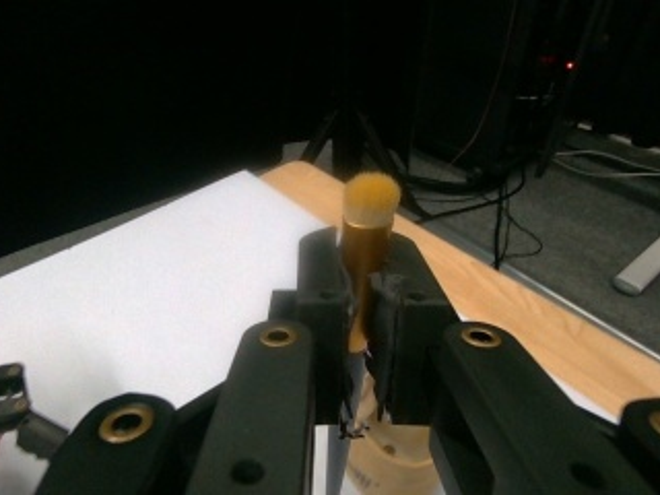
Seen from the camera, pixel (448,114) lies at a depth of 5.4 feet.
The distance between the camera and pixel (454,40) comes out to 4.9 feet.
From the viewpoint of this photo, pixel (1,392) is 0.8 feet away.
The range from the camera to pixel (479,199) is 5.4 feet.
Of pixel (533,106) and pixel (415,293), the more distant from the viewpoint is pixel (533,106).
As the crow flies, pixel (533,106) to pixel (415,293) is 5.7 feet.
